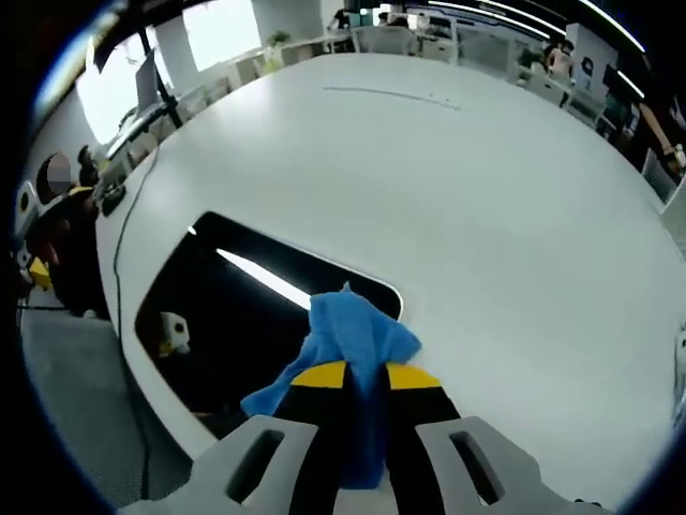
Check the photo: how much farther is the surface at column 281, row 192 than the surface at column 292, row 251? The surface at column 281, row 192 is 4.1 cm farther back.
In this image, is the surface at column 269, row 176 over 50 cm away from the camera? nope
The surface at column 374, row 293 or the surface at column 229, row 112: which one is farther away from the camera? It's the surface at column 229, row 112.
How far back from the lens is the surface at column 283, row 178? I'd say 22.3 cm.
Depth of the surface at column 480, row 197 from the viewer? Roughly 19.2 cm from the viewpoint.
